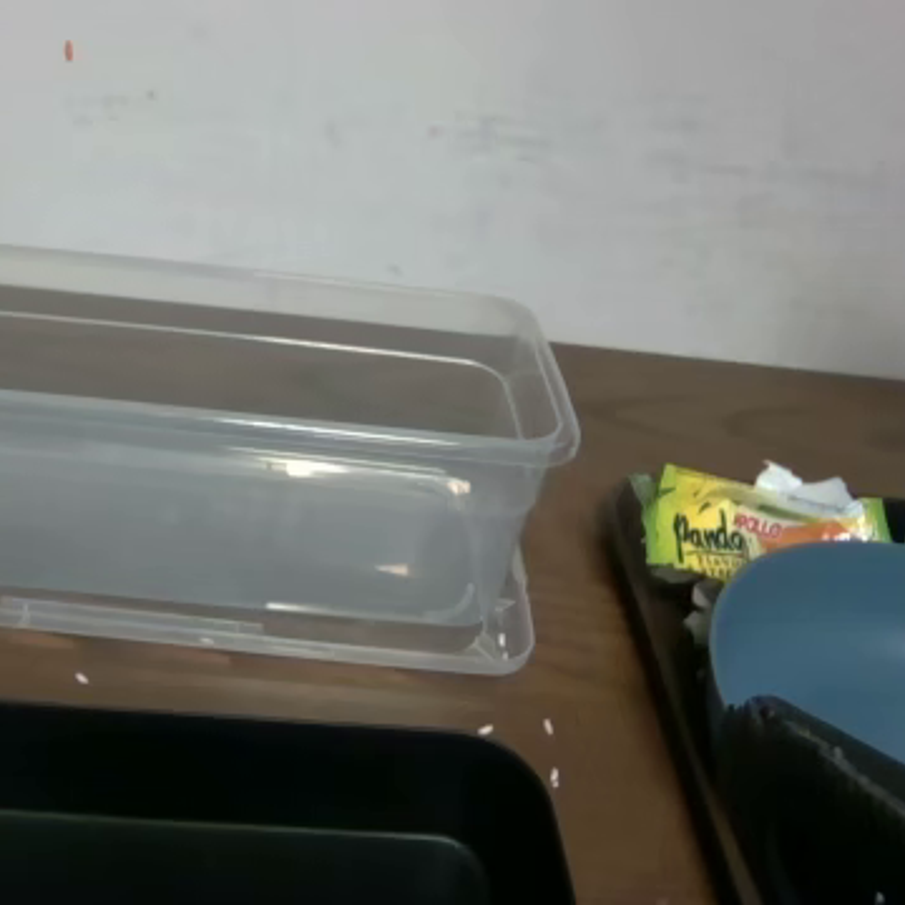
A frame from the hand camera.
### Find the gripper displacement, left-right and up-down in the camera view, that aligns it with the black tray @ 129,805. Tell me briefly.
Translate 6.5 cm left and 13.9 cm down.

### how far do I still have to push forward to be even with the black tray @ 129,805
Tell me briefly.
It's 11.0 cm.

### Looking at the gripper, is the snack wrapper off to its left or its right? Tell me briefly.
That's right.

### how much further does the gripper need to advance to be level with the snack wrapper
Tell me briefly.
23.1 cm or so.

